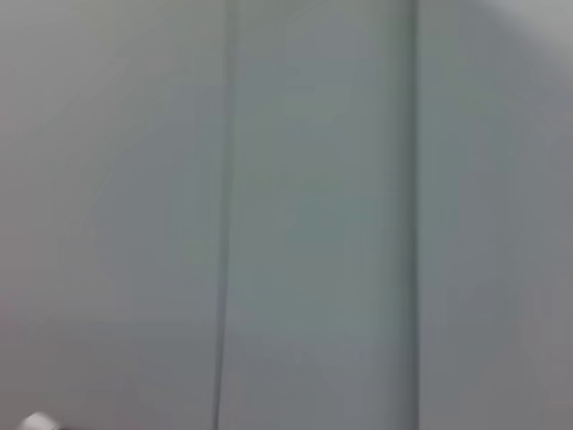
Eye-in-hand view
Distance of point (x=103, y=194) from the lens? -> 78.8 cm.
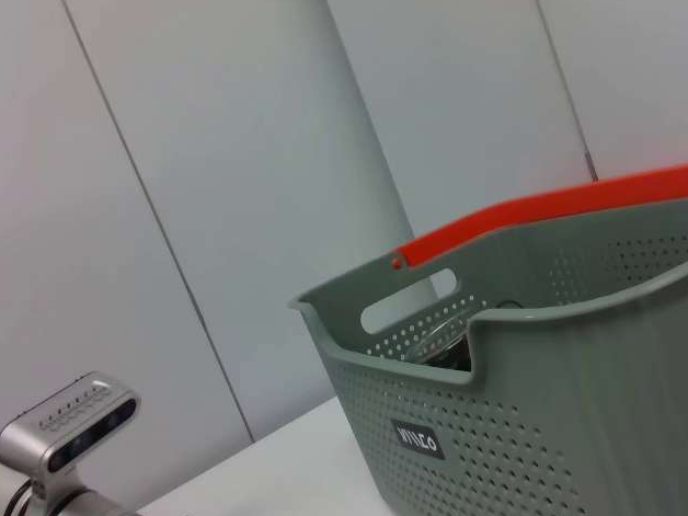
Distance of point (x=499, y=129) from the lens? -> 67.5 cm.
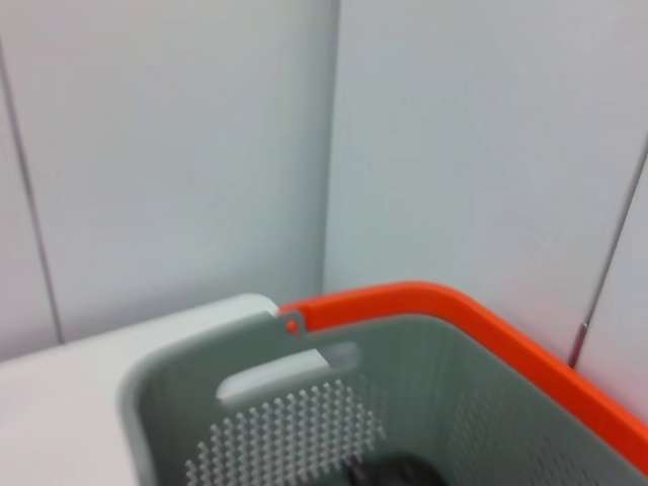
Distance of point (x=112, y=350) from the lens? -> 66.4 cm.
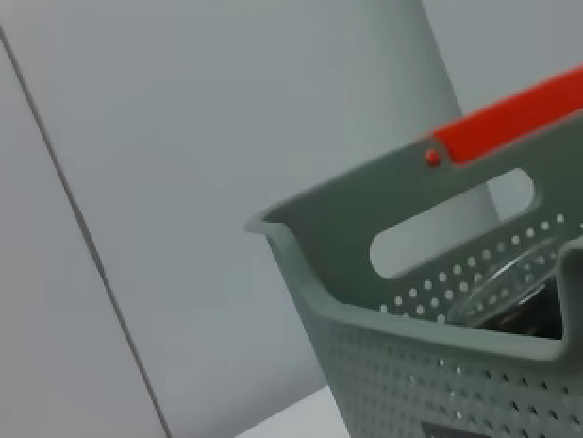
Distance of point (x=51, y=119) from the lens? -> 85.9 cm.
